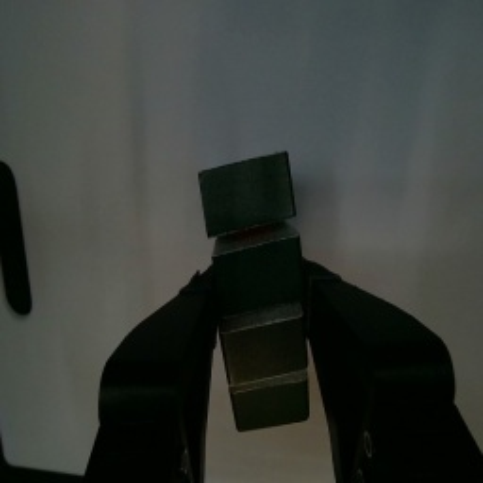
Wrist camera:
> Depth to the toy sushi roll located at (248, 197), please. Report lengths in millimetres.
about 116 mm
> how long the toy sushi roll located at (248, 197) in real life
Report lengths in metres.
about 0.035 m
